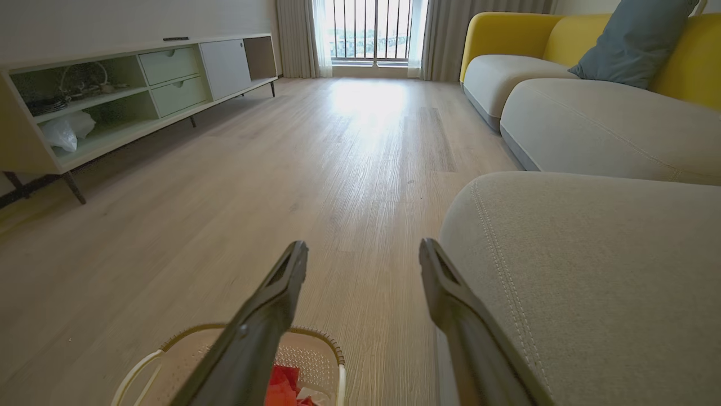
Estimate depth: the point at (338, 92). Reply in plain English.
It's 2.78m away.

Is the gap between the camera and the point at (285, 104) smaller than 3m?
Yes

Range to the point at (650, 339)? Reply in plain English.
0.21m, roughly.

